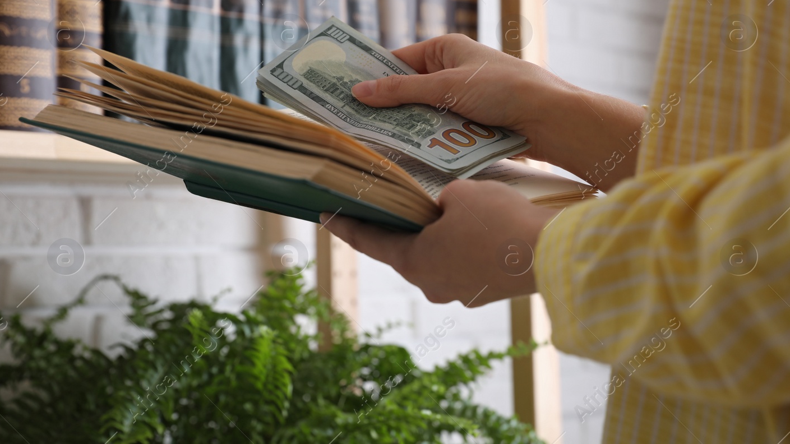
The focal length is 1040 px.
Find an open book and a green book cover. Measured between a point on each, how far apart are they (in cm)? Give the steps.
Open book: at (267, 152), depth ~ 45.9 cm
Green book cover: at (241, 182), depth ~ 49.1 cm
Offset across the image ~ 2.2 cm
Depth offset = 49.1 - 45.9 = 3.2 cm
Straight-line distance = sqrt(offset across the image**2 + depth offset**2) = sqrt(2.2**2 + 3.2**2) = 3.9 cm
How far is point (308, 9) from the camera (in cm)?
83.4
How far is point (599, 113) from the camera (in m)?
0.589
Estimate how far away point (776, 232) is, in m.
0.346
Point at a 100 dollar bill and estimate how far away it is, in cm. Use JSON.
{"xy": [388, 128], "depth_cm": 56.7}
